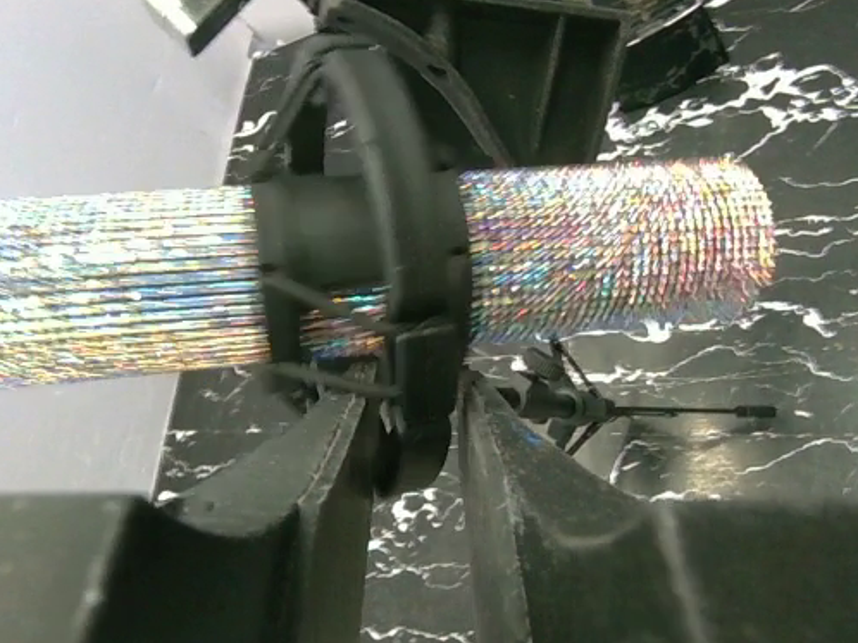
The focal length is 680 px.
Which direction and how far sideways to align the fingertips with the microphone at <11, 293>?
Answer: 7.0 cm to the left
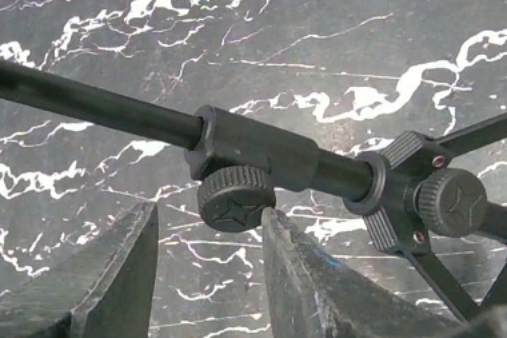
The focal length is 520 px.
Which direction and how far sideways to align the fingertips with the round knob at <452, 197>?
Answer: 7.9 cm to the right
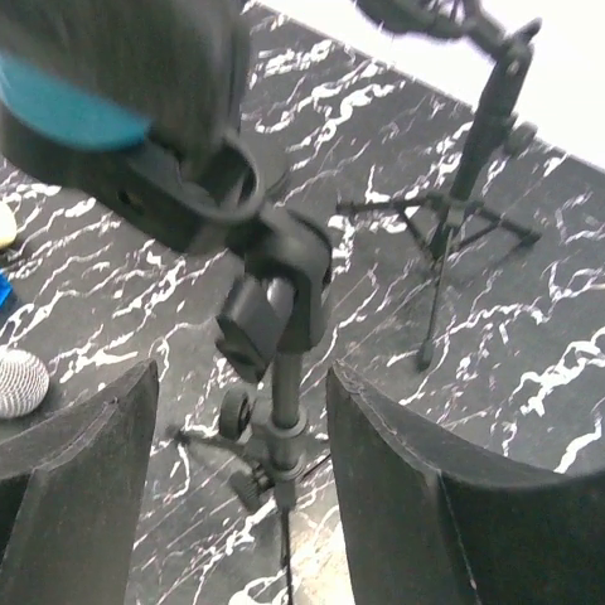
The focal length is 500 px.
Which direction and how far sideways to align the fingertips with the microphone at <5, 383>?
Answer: 17.0 cm to the left
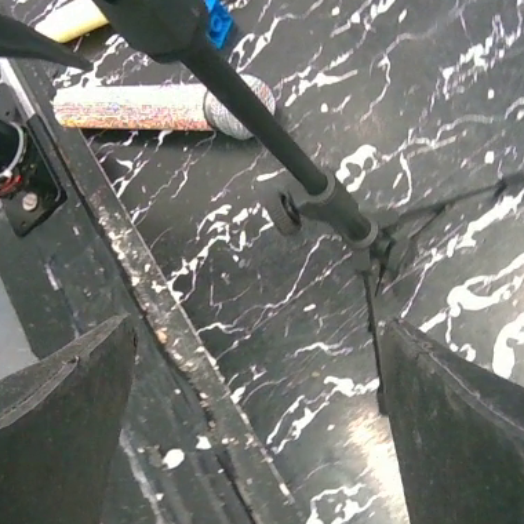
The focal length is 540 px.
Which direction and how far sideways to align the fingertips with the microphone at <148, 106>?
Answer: 9.8 cm to the left
